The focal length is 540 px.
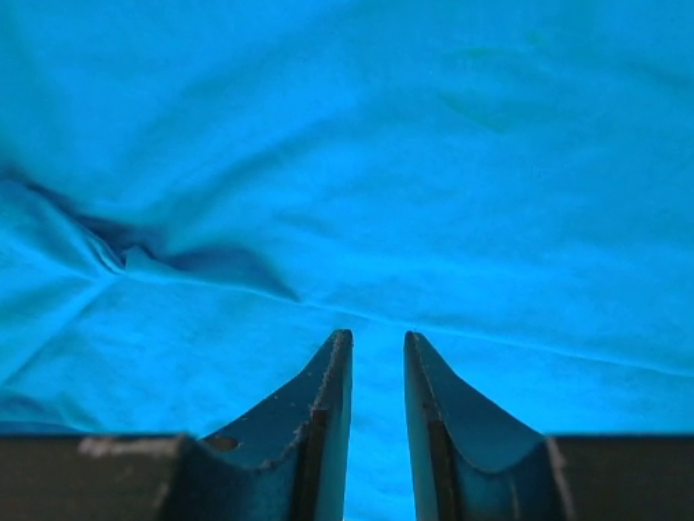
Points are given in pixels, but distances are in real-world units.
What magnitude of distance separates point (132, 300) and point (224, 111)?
124 mm

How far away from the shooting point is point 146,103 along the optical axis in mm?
237

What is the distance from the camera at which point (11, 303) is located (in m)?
0.317

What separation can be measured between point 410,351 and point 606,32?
0.133m

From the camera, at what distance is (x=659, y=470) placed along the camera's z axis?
0.031 m

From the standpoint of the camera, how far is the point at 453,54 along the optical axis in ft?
0.634

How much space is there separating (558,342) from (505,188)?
75 mm

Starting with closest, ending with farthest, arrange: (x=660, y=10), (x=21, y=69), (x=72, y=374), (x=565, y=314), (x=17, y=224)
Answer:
(x=660, y=10) < (x=565, y=314) < (x=21, y=69) < (x=17, y=224) < (x=72, y=374)

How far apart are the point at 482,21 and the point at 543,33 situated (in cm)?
2.2

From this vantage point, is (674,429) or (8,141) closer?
(674,429)

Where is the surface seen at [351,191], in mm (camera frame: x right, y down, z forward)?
(2, -29, 227)

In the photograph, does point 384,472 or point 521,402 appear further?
point 384,472

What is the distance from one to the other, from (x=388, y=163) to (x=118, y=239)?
0.144 meters

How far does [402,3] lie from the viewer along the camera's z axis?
19.2 cm

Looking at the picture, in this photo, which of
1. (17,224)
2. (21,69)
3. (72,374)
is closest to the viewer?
(21,69)

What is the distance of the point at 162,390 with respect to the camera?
316 mm

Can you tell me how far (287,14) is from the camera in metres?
0.205

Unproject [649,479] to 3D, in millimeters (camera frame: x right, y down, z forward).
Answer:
(18, 13, 31)

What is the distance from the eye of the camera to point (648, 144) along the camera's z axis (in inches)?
7.34

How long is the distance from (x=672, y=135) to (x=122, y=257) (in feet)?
0.806

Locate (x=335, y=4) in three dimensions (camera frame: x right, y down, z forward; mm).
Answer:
(-4, -94, 199)

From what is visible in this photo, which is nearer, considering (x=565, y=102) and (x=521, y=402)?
(x=565, y=102)

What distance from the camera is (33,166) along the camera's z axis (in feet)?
0.889
